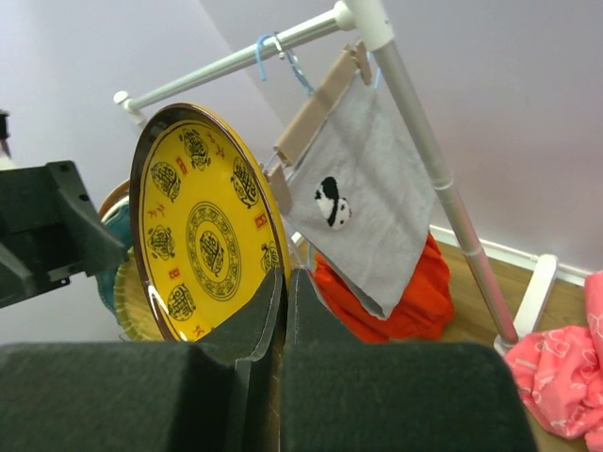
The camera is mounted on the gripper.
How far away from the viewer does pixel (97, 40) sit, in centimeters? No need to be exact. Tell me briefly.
From the viewpoint of this photo, pixel (97, 40) is 75 cm away.
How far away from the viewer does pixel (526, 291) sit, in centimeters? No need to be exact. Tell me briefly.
From the viewpoint of this photo, pixel (526, 291) is 63 cm away.
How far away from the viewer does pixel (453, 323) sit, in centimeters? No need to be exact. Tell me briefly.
From the viewpoint of this photo, pixel (453, 323) is 67 cm away.
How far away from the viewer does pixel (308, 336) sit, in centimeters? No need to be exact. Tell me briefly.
From the viewpoint of this photo, pixel (308, 336) is 8 cm away.
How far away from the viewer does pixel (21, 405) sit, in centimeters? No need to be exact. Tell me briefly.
From the viewpoint of this photo, pixel (21, 405) is 3 cm away.
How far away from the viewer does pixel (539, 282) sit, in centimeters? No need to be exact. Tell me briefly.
From the viewpoint of this photo, pixel (539, 282) is 63 cm away.
